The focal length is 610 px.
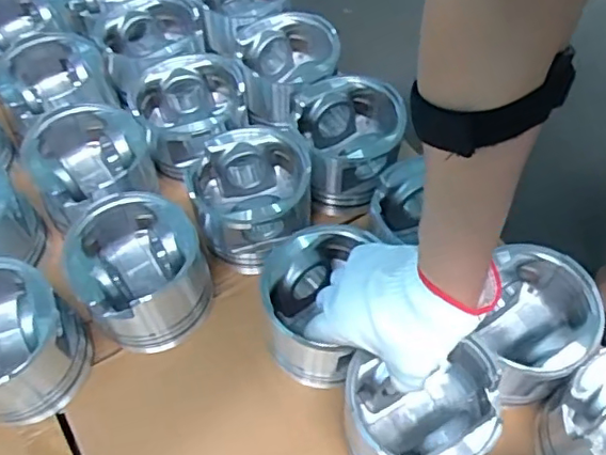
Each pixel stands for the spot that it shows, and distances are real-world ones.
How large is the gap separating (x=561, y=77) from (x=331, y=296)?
22.0cm

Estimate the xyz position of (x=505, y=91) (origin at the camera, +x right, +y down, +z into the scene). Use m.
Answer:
(0.093, -0.063, 0.280)

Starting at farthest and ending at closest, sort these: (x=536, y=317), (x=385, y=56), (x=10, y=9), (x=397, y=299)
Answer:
(x=385, y=56)
(x=10, y=9)
(x=536, y=317)
(x=397, y=299)

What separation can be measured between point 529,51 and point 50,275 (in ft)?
1.606

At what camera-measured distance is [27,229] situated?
21.73 inches

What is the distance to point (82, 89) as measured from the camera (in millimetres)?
626

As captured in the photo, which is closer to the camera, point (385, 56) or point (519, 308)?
point (519, 308)

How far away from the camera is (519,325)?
52.7 cm

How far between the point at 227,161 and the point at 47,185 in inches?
6.33

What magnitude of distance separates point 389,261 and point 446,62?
176mm

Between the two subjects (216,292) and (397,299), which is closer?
(397,299)

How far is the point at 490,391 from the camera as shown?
17.27 inches

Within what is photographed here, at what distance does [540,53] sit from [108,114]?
42.4cm

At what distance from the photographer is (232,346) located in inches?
21.89

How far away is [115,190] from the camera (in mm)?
528

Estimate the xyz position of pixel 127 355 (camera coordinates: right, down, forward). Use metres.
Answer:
(-0.156, 0.114, 0.541)

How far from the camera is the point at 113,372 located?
536mm

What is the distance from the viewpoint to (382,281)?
41.0 cm

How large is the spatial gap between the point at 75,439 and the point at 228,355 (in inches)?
5.71

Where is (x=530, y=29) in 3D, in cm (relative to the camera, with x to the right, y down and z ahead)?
(9.9, -8.6, 26.4)

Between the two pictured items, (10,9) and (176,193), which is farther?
(10,9)

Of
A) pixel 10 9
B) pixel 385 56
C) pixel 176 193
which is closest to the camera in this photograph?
pixel 176 193

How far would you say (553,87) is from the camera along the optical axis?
0.289 m
